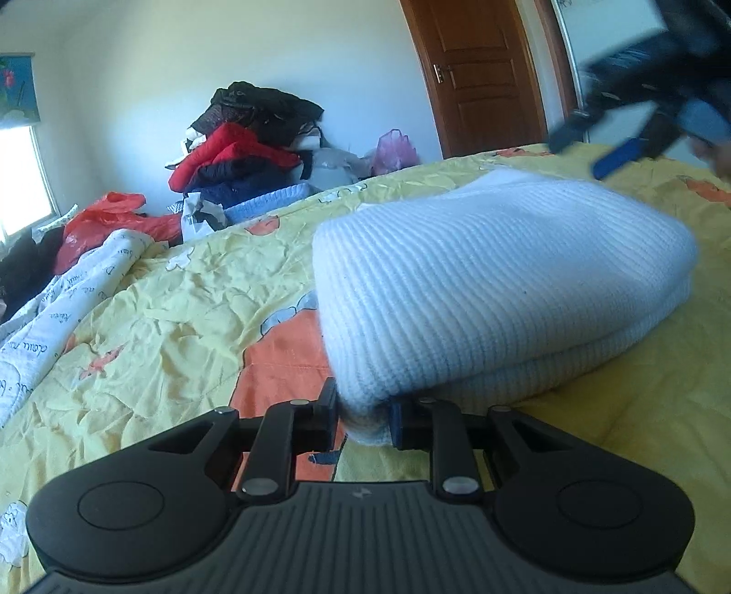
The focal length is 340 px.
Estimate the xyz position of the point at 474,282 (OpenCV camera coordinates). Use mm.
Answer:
(46, -9, 133)

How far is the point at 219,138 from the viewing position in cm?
146.1

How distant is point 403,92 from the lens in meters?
2.024

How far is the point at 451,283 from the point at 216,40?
2653mm

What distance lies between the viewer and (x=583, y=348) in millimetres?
128

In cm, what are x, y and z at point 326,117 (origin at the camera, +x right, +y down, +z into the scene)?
(-23.1, -127.9, 207.9)

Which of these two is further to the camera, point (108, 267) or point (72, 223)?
point (72, 223)

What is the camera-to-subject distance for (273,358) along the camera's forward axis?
0.232 metres

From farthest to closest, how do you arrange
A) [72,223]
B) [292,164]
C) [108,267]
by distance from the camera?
[292,164]
[72,223]
[108,267]

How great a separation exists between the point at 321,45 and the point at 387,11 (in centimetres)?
54.1

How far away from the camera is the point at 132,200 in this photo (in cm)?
76.6

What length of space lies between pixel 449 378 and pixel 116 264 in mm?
615

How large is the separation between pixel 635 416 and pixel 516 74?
9.000ft

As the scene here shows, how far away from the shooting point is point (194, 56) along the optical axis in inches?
68.87

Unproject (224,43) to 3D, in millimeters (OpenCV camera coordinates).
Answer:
(-954, -1831, 1737)

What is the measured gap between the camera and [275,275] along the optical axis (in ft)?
1.193

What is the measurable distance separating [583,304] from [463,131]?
245.7 centimetres

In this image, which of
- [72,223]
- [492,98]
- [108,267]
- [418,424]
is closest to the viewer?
[418,424]

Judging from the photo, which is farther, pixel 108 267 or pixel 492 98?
pixel 492 98

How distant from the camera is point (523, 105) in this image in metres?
2.060

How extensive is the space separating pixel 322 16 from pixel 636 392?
8.534 ft

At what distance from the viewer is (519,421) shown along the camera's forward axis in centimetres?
8.6

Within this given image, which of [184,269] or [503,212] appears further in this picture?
[184,269]
